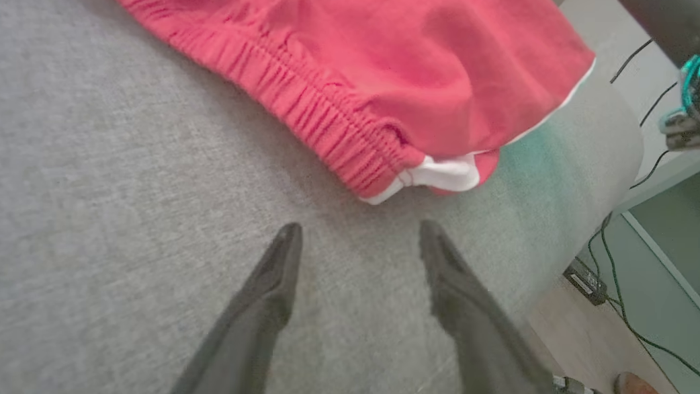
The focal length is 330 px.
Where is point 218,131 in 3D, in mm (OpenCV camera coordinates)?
(-48, -24, 121)

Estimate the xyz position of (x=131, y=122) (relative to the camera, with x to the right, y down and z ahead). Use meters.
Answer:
(-0.071, -0.024, 0.107)

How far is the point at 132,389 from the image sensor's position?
3.20 inches

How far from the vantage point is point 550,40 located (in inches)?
6.56

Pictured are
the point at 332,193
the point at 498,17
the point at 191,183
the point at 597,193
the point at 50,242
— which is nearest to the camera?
the point at 50,242

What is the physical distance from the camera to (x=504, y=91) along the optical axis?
13.9 centimetres

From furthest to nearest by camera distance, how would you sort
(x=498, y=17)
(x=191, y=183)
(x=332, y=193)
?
1. (x=498, y=17)
2. (x=332, y=193)
3. (x=191, y=183)

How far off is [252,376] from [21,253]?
69mm

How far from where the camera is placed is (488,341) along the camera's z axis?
0.212 feet

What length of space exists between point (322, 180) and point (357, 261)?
0.118 feet

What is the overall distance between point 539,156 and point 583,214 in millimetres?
63

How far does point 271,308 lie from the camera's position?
7.7 cm

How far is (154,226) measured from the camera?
9.8 cm

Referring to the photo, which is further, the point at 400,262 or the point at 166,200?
the point at 400,262

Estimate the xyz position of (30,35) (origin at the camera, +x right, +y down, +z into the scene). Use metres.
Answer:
(-0.104, -0.052, 0.104)

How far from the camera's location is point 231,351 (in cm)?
6.4

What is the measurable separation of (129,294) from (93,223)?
0.073 feet

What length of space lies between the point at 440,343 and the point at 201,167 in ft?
0.388

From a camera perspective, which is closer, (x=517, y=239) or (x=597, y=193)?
(x=517, y=239)

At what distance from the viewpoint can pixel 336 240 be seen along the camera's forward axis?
0.423 feet

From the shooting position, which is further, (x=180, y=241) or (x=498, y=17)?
(x=498, y=17)

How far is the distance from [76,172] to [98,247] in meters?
0.024

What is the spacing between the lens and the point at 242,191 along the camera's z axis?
11.6 cm
